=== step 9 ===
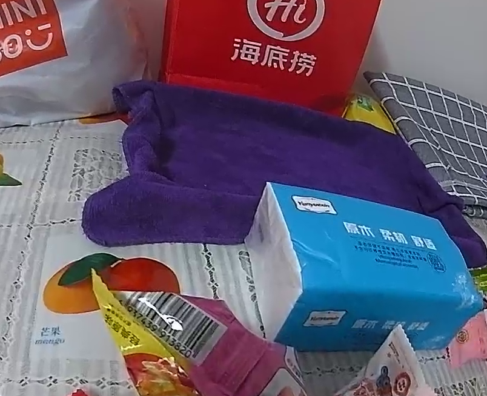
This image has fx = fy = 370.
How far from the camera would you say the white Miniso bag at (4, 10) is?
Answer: Its depth is about 261 millimeters.
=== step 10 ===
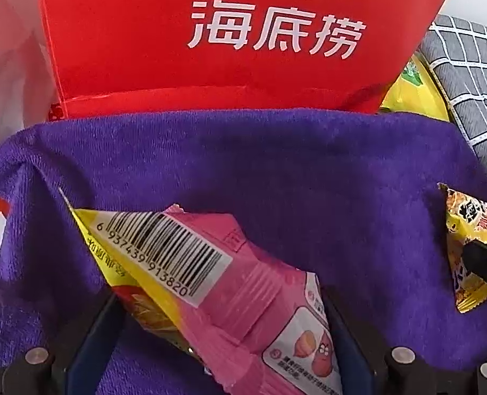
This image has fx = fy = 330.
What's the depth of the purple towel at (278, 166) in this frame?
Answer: 206 millimeters from the camera.
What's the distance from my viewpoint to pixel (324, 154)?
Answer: The depth is 218 millimeters.
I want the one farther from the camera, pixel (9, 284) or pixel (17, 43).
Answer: pixel (17, 43)
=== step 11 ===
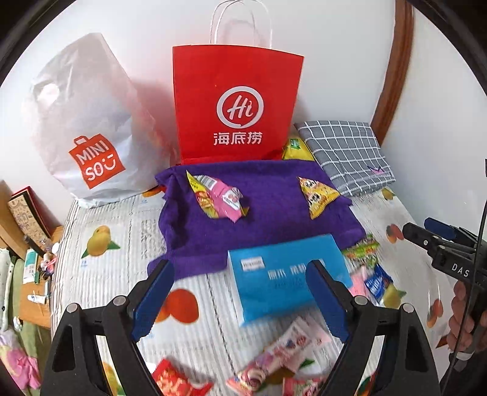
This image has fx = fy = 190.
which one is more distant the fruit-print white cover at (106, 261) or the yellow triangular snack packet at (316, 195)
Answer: That would be the yellow triangular snack packet.
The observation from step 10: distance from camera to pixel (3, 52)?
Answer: The depth is 123 millimeters.
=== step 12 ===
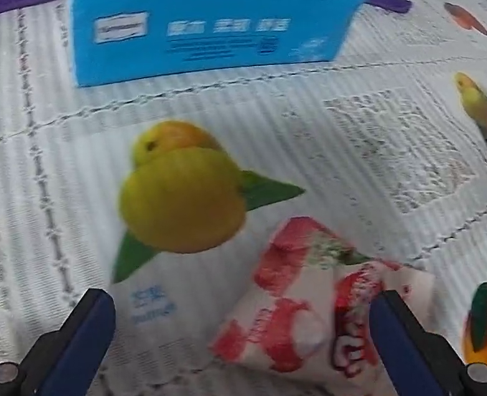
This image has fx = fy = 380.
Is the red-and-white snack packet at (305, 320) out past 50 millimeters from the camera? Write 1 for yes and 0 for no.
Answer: 1
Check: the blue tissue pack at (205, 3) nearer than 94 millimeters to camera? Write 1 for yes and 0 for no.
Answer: 0
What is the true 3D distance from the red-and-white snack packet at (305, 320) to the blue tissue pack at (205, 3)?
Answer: Straight line: 137 millimeters.
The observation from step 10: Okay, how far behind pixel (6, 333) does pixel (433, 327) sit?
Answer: My estimate is 83 millimeters.
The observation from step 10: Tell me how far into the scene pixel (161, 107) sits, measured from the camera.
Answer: 169 millimeters or so.
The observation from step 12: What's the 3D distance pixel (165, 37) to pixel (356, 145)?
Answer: That's roughly 110 millimeters.
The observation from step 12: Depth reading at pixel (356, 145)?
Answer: Its depth is about 193 millimeters.
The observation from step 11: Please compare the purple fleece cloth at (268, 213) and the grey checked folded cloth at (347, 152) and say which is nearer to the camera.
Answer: Should be the purple fleece cloth.
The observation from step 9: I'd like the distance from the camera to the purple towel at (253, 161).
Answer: Approximately 363 millimeters.
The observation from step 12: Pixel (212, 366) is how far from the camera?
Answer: Close to 122 millimeters.
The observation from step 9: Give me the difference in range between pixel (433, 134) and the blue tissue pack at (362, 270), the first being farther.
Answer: The gap is 312 millimeters.
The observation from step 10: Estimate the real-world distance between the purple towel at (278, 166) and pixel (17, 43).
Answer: Around 175 millimeters, point to point.
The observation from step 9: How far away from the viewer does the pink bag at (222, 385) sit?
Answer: About 109 millimeters.
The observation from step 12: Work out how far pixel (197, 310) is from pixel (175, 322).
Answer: 9 millimeters or so.
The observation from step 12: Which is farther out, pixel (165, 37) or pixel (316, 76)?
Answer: I think pixel (316, 76).
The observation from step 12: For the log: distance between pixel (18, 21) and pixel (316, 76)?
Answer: Around 181 millimeters, point to point.
